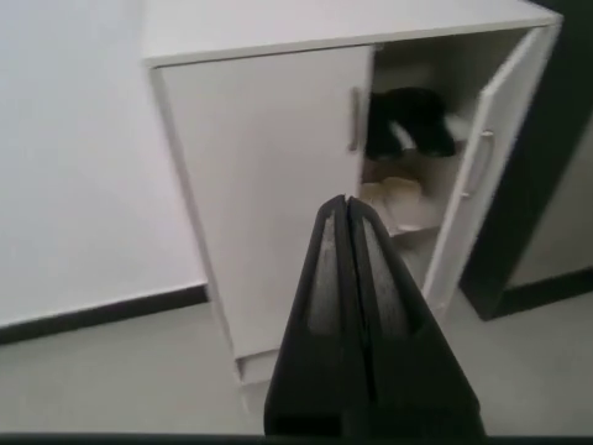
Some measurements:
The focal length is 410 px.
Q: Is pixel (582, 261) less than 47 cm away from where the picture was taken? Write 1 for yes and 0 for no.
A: 0
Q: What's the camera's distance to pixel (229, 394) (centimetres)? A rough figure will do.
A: 101 cm
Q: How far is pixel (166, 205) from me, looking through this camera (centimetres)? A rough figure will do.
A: 95 cm
